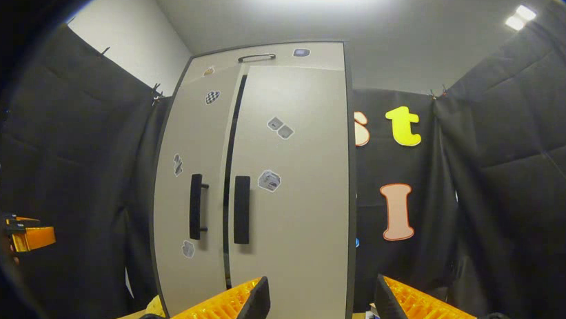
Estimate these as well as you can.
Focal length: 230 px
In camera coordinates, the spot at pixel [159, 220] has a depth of 18.4 inches.
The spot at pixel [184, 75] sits 25.3 inches from the camera.
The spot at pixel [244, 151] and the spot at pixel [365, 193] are 33.2 inches apart.
